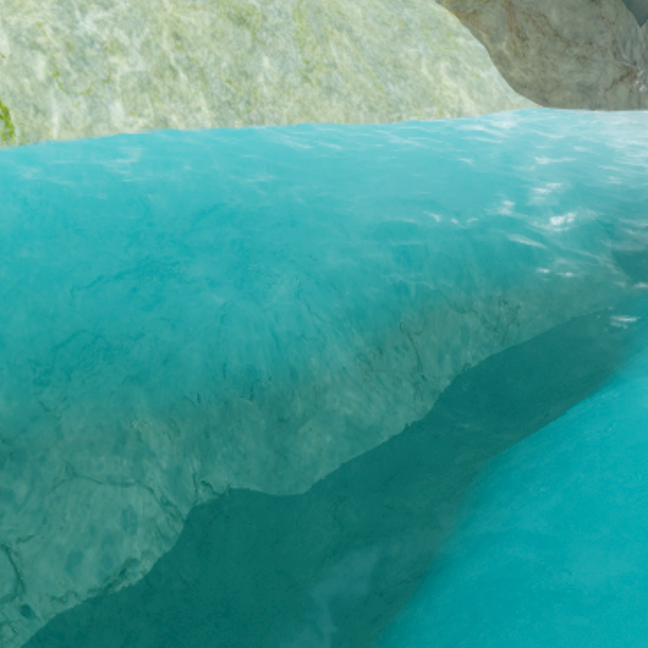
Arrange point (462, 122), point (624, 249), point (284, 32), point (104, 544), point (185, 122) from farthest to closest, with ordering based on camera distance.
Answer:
1. point (624, 249)
2. point (462, 122)
3. point (284, 32)
4. point (185, 122)
5. point (104, 544)

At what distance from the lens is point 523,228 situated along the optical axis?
62.2ft

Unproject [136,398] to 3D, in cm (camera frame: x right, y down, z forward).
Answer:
(-409, 167, 1294)

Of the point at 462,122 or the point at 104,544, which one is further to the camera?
the point at 462,122

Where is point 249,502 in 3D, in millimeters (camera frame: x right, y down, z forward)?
(-1738, 4321, 13752)

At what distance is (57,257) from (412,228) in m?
9.68

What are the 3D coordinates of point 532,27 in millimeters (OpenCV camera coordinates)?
(9248, -13022, 24196)

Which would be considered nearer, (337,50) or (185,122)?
(185,122)

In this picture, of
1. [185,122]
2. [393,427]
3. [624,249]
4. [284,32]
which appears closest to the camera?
[393,427]

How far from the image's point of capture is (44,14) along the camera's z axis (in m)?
15.6

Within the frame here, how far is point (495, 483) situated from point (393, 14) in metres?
18.6

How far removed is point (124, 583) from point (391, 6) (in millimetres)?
21251

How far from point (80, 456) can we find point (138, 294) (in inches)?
150

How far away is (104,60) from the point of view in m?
16.0

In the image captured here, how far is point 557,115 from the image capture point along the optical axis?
73.8 feet

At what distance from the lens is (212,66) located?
17.3 m

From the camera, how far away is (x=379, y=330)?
626 inches

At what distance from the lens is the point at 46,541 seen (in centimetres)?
1193

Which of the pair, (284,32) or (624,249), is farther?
(624,249)

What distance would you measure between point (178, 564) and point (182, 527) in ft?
2.70

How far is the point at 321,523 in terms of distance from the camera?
524 inches

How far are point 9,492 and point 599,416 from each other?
38.1ft

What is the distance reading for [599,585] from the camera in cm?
657
